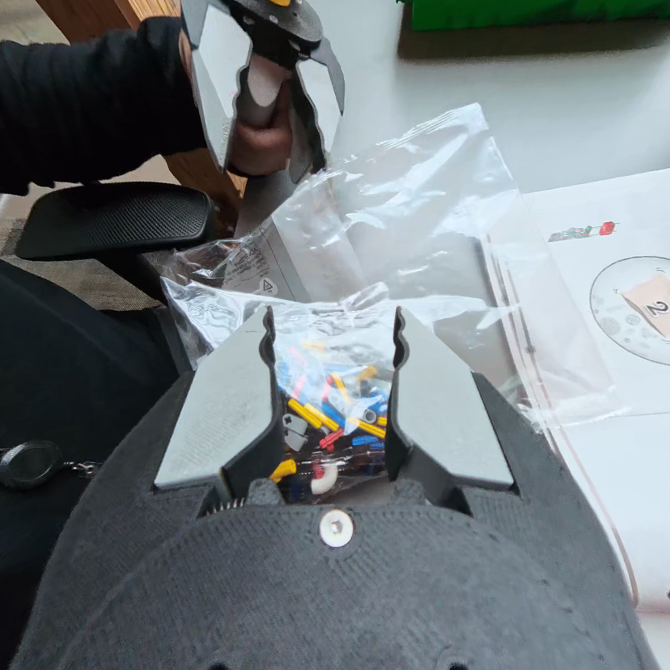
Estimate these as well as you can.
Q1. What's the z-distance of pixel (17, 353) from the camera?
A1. 21.9 centimeters.

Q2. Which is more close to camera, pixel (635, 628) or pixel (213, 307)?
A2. Pixel (635, 628).

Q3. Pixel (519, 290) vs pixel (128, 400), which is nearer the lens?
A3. Pixel (519, 290).

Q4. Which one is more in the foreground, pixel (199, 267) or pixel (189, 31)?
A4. Pixel (189, 31).

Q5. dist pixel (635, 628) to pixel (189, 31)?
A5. 25.9 centimeters.

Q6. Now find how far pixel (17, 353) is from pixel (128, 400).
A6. 9.2 centimeters.

